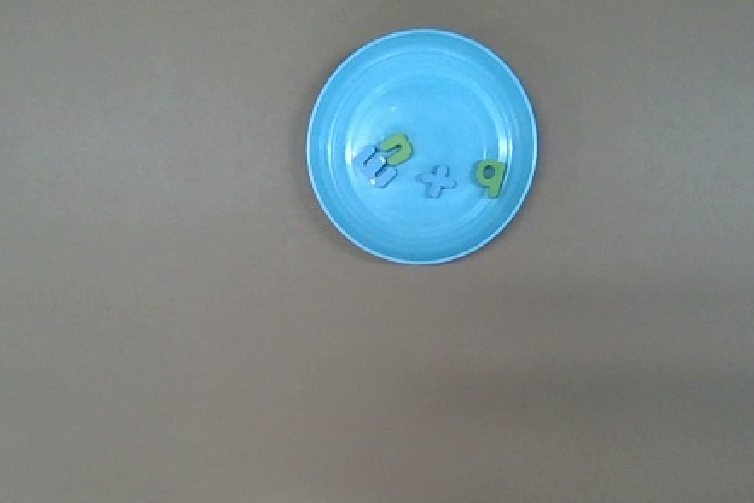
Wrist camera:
How wide must the gripper open to fit around the blue plate? Roughly is fine.
197 mm
